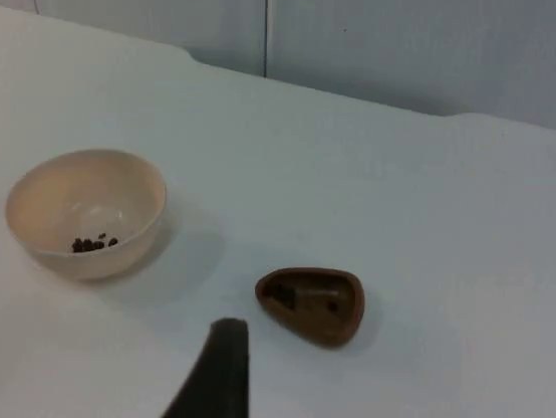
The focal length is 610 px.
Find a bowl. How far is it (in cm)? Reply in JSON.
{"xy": [85, 198], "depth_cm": 62.4}
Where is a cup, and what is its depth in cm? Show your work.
Location: (313, 305)
Opposite edges: (257, 283), (361, 318)
Apparent span = √((361 - 257)² + (318 - 283)²) = 110 px
Actual span ≈ 9.4 cm
Depth = focal length × actual span / apparent span = 610 × 9.4 / 110 = 52.1 cm
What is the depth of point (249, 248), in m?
0.602
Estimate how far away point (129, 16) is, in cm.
91.8
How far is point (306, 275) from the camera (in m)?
0.545
